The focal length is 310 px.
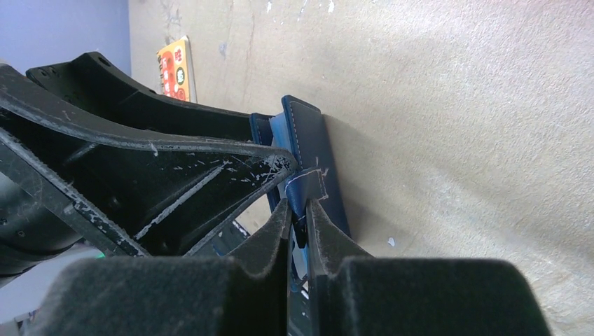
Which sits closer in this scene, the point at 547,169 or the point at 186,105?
the point at 547,169

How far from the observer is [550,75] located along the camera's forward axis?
5.06 inches

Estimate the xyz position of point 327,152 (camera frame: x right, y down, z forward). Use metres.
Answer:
(0.017, -0.014, 0.206)

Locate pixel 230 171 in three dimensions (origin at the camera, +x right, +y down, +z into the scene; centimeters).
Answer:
(-3.4, -0.1, 14.3)

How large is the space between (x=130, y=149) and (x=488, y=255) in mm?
181

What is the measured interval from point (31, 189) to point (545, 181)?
0.214 metres

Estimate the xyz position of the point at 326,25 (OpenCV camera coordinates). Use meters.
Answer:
(0.017, -0.103, 0.212)

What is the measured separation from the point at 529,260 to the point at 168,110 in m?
0.212

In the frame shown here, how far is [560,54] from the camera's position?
4.92 inches

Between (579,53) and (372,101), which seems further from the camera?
(372,101)

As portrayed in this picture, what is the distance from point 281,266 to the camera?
7.5 cm

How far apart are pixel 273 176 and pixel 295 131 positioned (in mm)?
32

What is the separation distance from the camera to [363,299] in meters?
0.032

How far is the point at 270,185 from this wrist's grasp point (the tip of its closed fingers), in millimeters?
17

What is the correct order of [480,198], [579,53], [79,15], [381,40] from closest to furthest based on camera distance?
1. [579,53]
2. [480,198]
3. [381,40]
4. [79,15]

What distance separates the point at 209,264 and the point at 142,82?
585 millimetres

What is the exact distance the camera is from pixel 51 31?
50.0cm

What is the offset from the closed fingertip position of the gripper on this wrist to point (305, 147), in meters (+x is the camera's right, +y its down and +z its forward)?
(0.003, -0.030, 0.024)

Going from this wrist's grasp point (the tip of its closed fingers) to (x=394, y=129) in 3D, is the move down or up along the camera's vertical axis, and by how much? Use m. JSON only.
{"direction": "up", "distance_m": 0.042}

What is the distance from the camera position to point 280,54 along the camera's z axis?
0.828ft

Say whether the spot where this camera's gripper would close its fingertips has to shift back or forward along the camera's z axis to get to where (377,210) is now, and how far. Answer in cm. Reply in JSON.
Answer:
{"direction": "forward", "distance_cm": 5.6}

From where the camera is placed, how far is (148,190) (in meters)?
0.136

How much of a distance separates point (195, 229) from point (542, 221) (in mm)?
163

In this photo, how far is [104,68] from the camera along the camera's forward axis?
0.563 feet

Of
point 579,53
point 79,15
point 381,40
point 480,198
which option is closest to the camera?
point 579,53

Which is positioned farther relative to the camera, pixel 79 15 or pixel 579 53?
pixel 79 15

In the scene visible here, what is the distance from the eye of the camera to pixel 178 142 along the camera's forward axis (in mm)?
129
